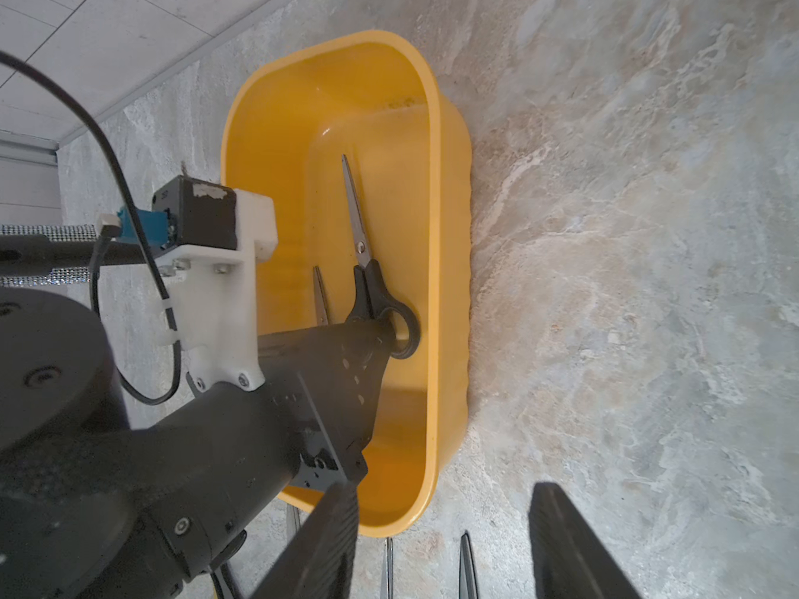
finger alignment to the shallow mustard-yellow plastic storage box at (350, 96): 6.4 centimeters left, 6.6 centimeters up
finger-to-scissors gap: 18.1 centimeters
